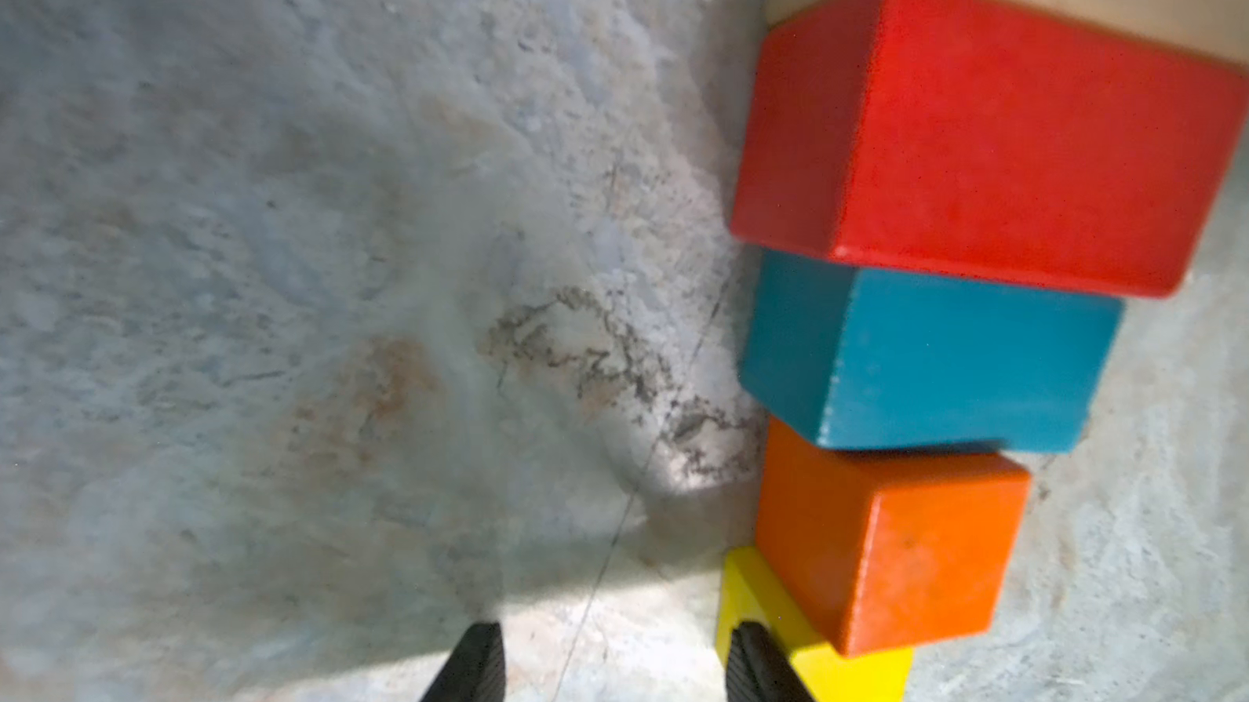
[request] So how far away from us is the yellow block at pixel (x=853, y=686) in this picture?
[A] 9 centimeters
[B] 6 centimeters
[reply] [A] 9 centimeters
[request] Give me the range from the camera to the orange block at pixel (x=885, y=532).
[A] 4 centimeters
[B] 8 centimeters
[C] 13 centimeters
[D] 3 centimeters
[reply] [B] 8 centimeters
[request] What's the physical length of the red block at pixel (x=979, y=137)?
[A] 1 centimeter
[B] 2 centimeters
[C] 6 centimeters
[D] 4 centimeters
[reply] [C] 6 centimeters
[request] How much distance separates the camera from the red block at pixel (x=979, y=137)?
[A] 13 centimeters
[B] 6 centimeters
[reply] [B] 6 centimeters
